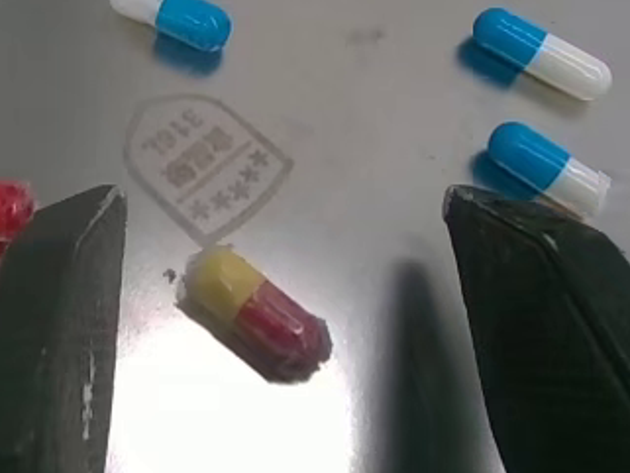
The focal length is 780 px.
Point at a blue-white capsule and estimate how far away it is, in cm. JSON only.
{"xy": [546, 57], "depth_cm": 12.7}
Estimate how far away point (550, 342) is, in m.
0.078
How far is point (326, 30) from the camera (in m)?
0.131
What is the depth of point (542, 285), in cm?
8.0
